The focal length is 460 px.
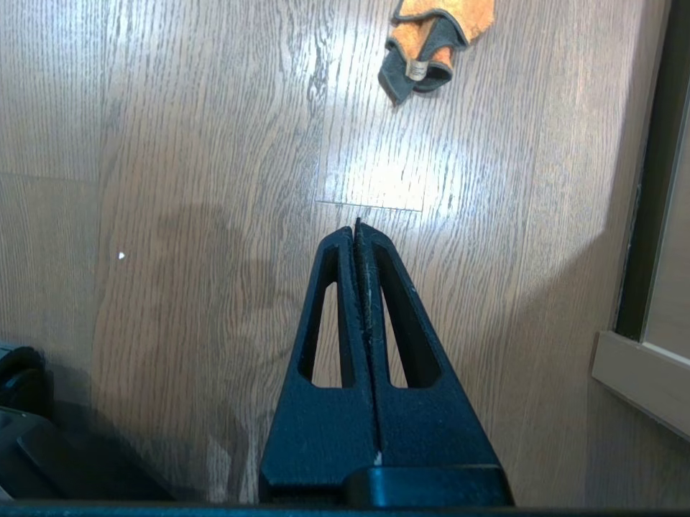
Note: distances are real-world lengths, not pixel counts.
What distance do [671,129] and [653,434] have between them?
39.0 centimetres

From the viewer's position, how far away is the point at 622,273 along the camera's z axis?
0.585 m

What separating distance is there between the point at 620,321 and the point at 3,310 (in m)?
0.755

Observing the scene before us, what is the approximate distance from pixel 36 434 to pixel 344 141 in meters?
0.423

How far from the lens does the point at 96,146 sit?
52.0 centimetres

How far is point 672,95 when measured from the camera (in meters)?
0.518

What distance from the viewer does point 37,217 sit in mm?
521

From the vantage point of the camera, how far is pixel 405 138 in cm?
55.6

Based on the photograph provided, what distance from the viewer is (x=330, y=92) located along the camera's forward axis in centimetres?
54.2

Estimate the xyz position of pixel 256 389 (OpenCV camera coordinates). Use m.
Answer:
(-0.113, 0.164, 0.571)

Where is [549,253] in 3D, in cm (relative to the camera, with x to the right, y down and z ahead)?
(25.1, -0.6, 58.6)

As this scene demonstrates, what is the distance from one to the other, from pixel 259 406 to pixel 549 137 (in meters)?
0.489

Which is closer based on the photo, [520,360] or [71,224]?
[71,224]

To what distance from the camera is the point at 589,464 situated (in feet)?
2.037

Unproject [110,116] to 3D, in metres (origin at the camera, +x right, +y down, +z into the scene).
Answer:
(-0.276, -0.167, 0.518)

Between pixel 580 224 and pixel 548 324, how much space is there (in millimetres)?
131

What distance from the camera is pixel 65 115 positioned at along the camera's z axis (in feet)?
1.681

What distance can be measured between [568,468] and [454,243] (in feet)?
1.117

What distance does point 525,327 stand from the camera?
59.4 cm
